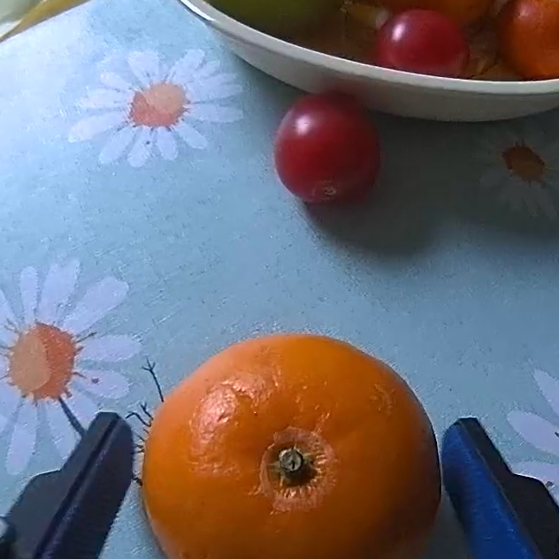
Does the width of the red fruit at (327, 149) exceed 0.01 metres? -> Yep.
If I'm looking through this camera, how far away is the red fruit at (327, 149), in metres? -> It's roughly 0.143 metres from the lens.
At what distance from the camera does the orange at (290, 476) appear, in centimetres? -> It's roughly 8.3 centimetres from the lens.
